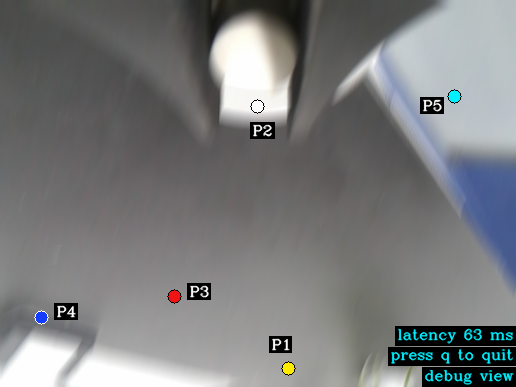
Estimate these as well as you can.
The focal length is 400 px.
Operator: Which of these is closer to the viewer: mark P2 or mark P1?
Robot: mark P2
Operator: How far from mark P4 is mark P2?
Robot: 0.647m
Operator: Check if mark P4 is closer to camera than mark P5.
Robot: yes
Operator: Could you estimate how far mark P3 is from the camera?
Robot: 0.647m
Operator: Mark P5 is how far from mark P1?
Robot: 0.943m
